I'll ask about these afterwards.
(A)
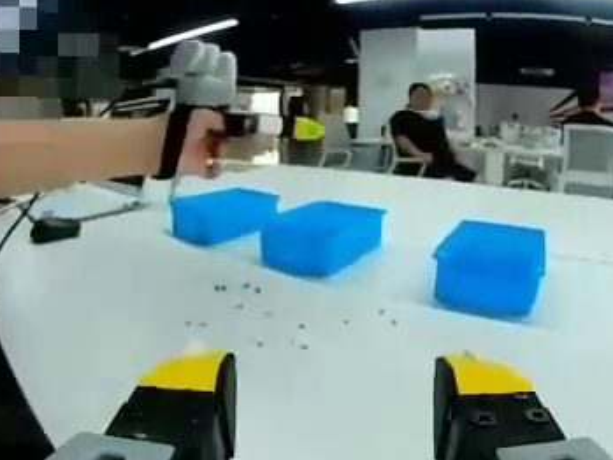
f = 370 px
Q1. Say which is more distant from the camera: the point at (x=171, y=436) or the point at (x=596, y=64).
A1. point at (x=596, y=64)

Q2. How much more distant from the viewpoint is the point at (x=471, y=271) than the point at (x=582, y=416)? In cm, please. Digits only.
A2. 16.3

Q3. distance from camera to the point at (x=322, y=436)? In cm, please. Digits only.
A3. 21.1

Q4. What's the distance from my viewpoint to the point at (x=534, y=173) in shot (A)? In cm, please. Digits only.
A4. 403.1

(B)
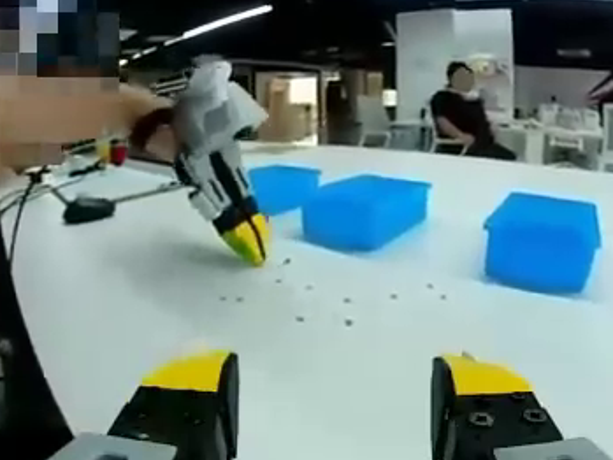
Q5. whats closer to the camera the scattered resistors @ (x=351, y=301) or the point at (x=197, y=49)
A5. scattered resistors @ (x=351, y=301)

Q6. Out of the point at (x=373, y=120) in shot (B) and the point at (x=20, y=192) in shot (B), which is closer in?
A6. point at (x=20, y=192) in shot (B)

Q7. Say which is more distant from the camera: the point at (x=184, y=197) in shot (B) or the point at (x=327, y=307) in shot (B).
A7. point at (x=184, y=197) in shot (B)

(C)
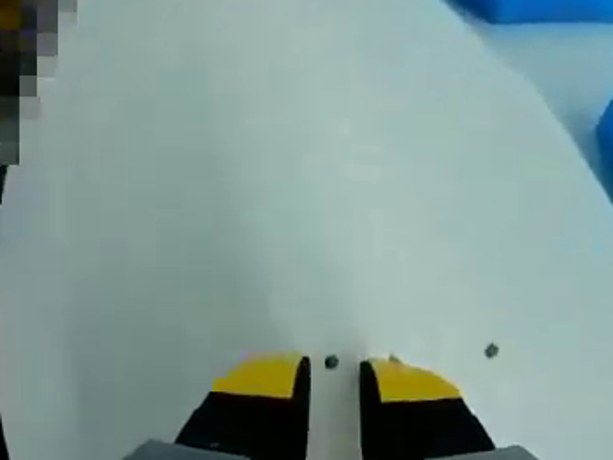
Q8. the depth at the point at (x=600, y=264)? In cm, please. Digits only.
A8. 12.8

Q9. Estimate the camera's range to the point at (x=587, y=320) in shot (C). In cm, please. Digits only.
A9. 12.0

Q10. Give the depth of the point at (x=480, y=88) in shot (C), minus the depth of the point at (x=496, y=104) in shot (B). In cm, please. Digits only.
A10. -323.5

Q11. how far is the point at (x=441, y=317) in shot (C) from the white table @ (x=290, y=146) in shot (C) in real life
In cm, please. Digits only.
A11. 9.9

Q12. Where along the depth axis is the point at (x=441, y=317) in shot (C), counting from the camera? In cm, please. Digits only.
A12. 13.0

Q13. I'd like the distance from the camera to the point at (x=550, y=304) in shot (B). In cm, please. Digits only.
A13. 27.7

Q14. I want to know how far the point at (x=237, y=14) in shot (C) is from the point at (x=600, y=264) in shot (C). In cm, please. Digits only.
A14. 25.7

